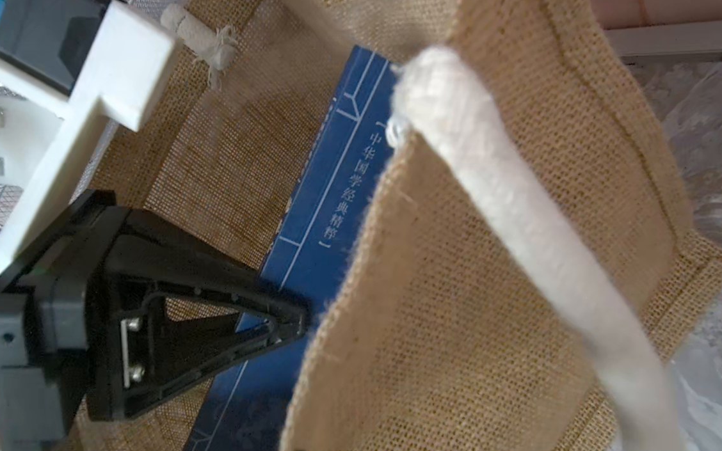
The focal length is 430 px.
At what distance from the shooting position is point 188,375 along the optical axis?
13.8cm

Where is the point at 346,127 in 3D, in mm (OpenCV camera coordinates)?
(-6, -32, 151)

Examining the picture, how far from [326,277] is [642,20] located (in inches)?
12.18

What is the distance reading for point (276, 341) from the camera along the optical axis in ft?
0.496

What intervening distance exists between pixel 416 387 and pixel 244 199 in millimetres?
160

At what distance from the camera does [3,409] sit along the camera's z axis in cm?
10.5

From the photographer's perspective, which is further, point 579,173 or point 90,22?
point 579,173

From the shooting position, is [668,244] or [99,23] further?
[668,244]

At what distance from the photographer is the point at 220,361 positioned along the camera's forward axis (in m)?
0.145

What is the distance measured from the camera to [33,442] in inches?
4.33

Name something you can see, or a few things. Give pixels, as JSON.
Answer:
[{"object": "white rope handle", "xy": [549, 270]}]

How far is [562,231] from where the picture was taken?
89 millimetres

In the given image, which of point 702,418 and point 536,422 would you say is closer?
point 536,422

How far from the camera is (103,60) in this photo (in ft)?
0.364

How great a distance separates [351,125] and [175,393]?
0.104 metres

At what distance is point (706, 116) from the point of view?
28.2cm

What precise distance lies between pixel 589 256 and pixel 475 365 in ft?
0.256

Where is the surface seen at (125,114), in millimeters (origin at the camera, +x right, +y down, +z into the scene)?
(-68, -30, 115)
